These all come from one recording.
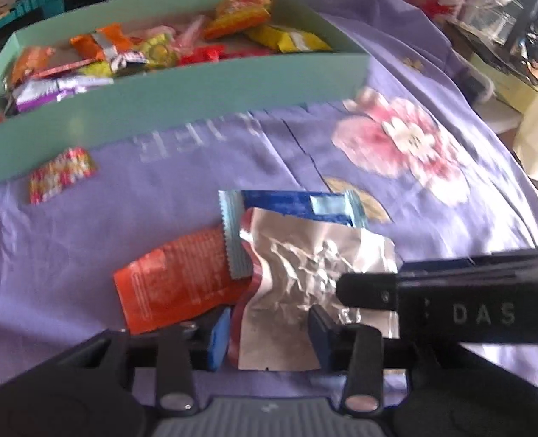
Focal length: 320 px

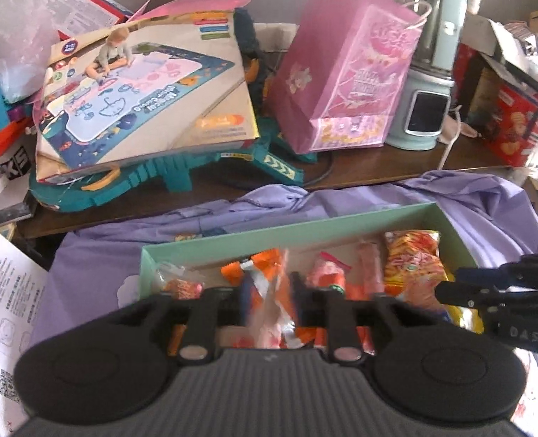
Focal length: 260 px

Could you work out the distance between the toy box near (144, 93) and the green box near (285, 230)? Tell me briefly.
Estimated: 25.0cm.
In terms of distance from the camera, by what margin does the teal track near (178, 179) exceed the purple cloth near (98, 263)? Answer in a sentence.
The teal track near (178, 179) is 6.2cm farther back.
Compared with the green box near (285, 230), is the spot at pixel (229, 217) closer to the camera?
No
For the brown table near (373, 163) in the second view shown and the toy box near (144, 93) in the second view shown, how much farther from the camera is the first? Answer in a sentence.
Depth difference is 15.9cm.
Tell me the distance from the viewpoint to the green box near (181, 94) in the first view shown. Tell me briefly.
About 23.1cm.
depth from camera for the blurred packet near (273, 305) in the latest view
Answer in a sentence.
Its depth is about 25.0cm.
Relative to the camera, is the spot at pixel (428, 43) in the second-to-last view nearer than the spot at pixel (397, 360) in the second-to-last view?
No
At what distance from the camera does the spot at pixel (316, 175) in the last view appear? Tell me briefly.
40.8cm, roughly.
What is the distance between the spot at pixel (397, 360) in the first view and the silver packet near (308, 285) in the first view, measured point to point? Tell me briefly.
About 7.4cm.
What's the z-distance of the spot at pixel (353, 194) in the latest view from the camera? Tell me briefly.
Looks like 38.3cm.
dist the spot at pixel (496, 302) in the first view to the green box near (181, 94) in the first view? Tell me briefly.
About 24.3cm.
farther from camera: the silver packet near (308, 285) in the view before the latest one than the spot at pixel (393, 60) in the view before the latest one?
No
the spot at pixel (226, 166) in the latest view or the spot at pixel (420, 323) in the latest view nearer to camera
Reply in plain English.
The spot at pixel (420, 323) in the latest view, it seems.
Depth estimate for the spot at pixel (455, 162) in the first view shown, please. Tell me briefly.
Somewhere near 28.8cm.
